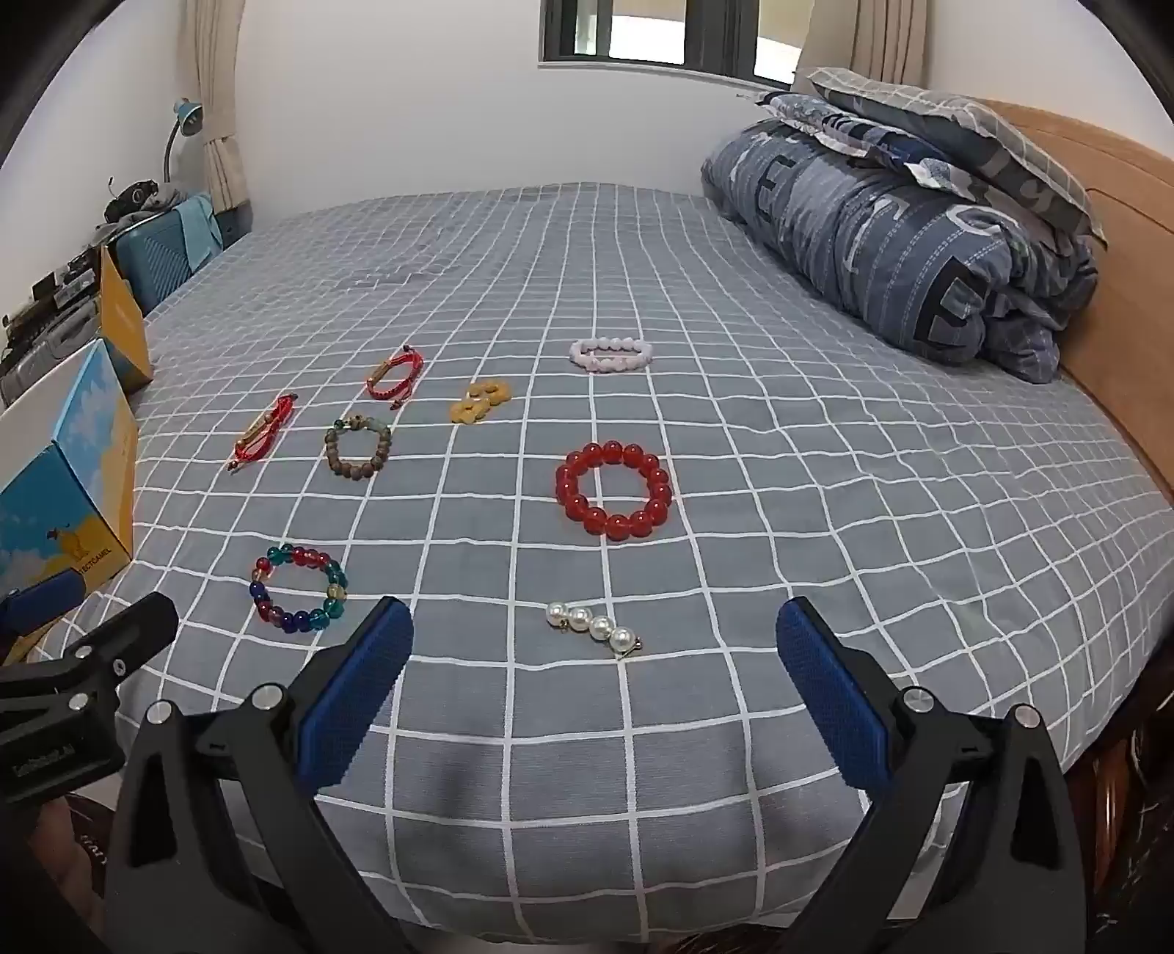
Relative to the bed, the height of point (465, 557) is 0.0 centimeters.
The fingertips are 7.4 centimeters off the bed.
